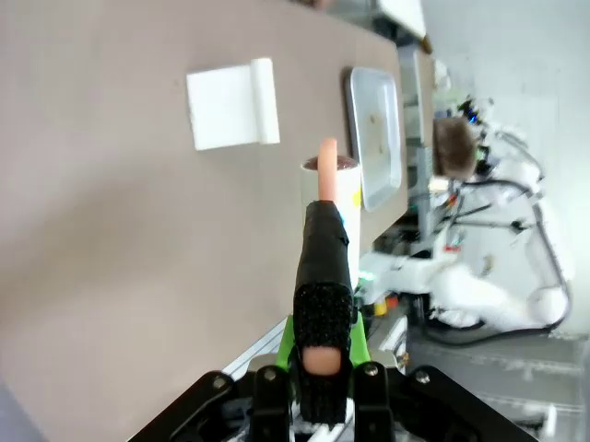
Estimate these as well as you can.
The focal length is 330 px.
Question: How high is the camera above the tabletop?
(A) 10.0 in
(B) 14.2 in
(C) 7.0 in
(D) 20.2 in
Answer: (B)

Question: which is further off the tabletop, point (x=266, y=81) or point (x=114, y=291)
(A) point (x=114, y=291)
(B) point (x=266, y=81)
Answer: (B)

